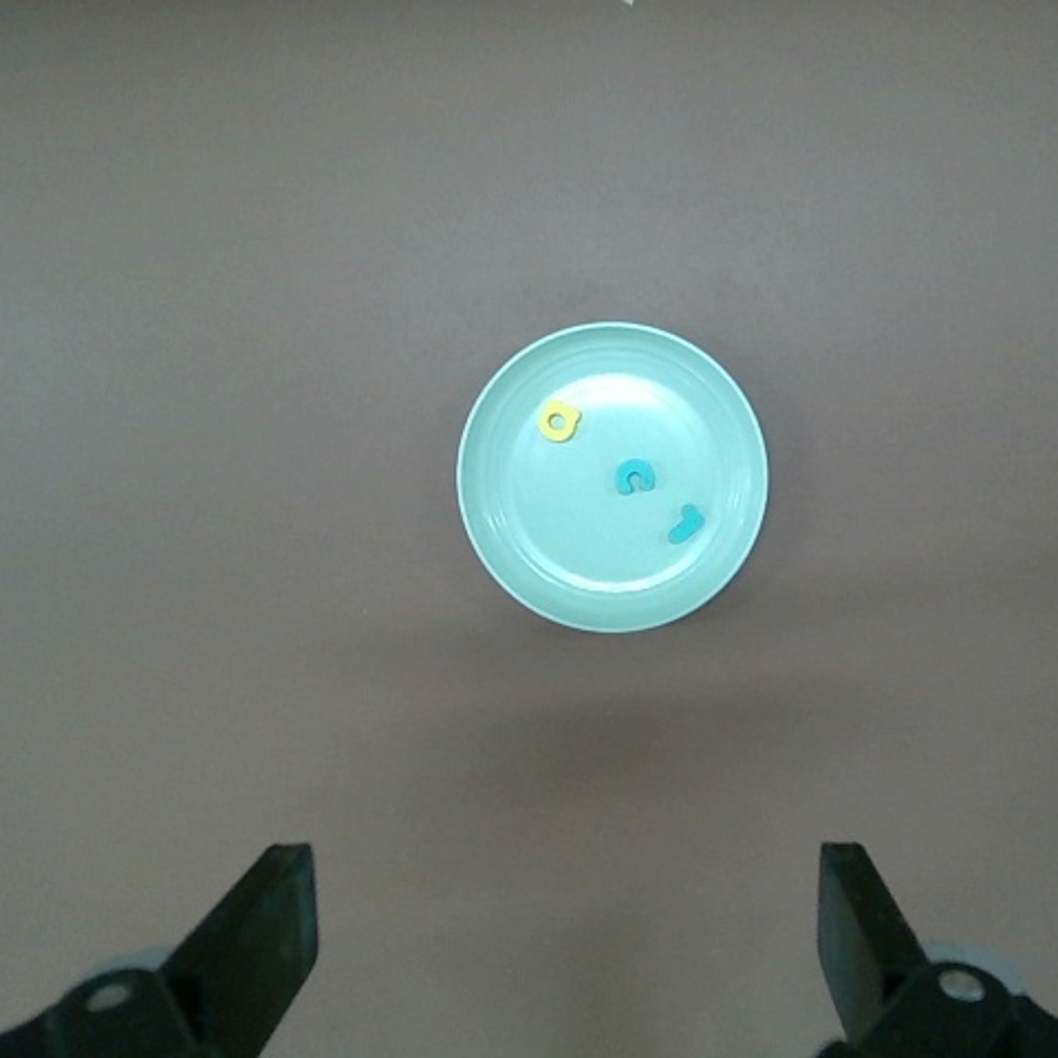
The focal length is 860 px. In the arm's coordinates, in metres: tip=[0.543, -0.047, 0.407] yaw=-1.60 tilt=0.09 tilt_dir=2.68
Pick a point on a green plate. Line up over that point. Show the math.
Green plate: pixel (574, 563)
Where the gripper would land: (631, 530)
Error right in the image ≈ -0.037 m
Error up in the image ≈ -0.021 m
Image right, in the arm's axes = (cos(yaw), sin(yaw)) = (cos(-1.60), sin(-1.60)) = (-0.029, -1.000)
Image up, in the arm's axes = (-sin(yaw), cos(yaw)) = (1.000, -0.029)
Move = error right × image right + error up × image up = -0.037 × (-0.029, -1.000) + (-0.021) × (1.000, -0.029) = (-0.020, 0.038) m
Target = tip + move = (0.543, -0.047) + (-0.020, 0.038) = (0.523, -0.009) m
Distance to move = √((-0.020)² + 0.038²) = 0.043 m
Already lined up (within 0.02 m)? 0.043 ≥ 0.02, so no
